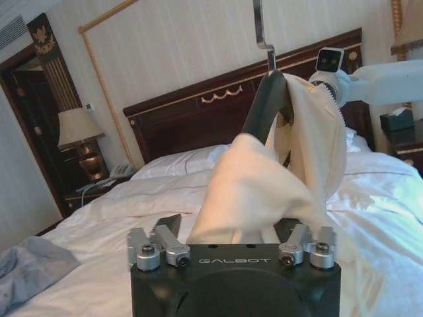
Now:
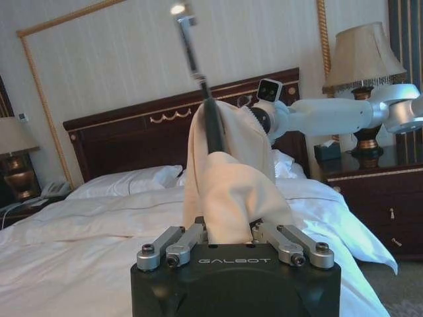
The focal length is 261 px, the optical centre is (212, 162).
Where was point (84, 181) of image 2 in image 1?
[145, 162]
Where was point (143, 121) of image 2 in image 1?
[195, 102]
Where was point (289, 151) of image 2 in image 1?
[350, 123]
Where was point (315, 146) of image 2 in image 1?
[381, 116]
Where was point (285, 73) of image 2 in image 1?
[346, 36]
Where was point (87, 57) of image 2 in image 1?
[140, 44]
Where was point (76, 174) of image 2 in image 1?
[138, 157]
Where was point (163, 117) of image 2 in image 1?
[214, 96]
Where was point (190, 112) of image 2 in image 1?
[241, 89]
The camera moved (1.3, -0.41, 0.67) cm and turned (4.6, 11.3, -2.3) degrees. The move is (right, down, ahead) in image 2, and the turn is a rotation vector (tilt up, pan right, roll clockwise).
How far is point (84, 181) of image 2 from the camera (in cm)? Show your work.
Same point in image 1: (145, 162)
Lens distortion: small
Corrected for the turn = (145, 162) rotated by (-4.6, -11.3, 2.3) degrees = (86, 180)
Shift in x = 86 − 84 = 2 px, too small to triangulate
Estimated depth ≈ 231.8 cm
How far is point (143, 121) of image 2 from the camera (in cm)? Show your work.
Same point in image 1: (195, 102)
Lens distortion: small
Corrected for the turn = (195, 102) rotated by (-4.6, -11.3, 2.3) degrees = (145, 121)
Shift in x = 145 − 143 = 2 px, too small to triangulate
Estimated depth ≈ 207.1 cm
